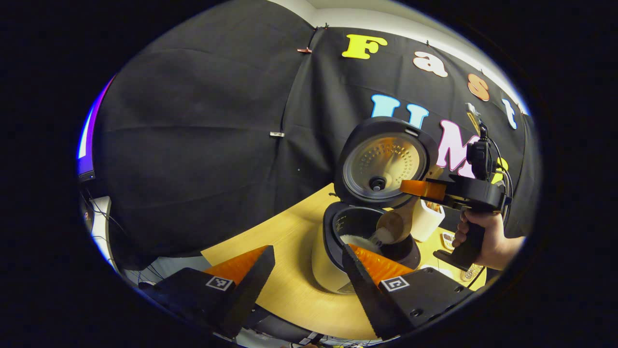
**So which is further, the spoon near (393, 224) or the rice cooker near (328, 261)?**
The spoon

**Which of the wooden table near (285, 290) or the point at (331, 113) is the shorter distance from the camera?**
The wooden table near (285, 290)

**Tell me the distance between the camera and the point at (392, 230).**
11.5 inches

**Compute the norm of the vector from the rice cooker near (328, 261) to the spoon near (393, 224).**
6.7 inches

